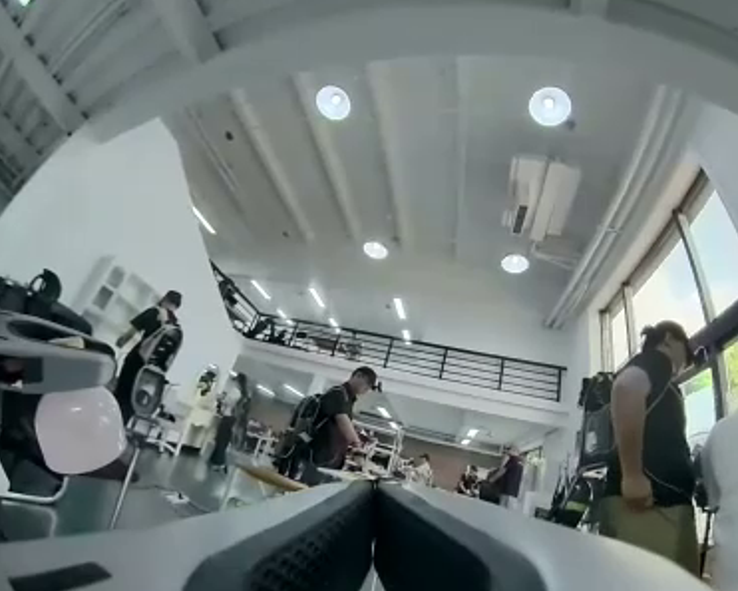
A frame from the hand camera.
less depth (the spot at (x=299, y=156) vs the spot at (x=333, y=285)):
spot at (x=299, y=156)
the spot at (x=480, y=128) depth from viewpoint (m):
4.44
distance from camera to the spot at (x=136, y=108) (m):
1.63
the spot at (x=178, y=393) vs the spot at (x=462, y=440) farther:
spot at (x=462, y=440)
